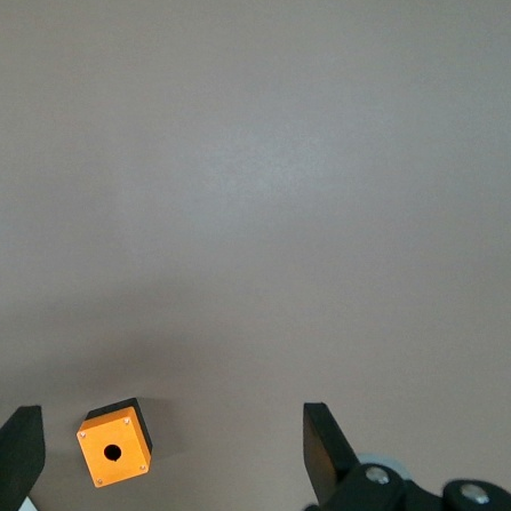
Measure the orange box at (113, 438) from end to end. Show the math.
Actual size ≈ 9.5 cm
Opposite edges: (103, 407), (127, 478)
Size in the image = √((127 − 103)² + (478 − 407)²) = 75 px
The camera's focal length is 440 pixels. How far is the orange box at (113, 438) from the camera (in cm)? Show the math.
Depth = focal length × actual size / size in the image = 440 × 9.5 / 75 = 55.7 cm
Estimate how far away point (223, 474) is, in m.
0.629
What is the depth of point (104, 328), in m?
0.609
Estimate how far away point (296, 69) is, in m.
0.585
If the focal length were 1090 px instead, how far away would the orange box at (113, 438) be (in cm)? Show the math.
Depth = focal length × actual size / size in the image = 1090 × 9.5 / 75 = 138.1 cm
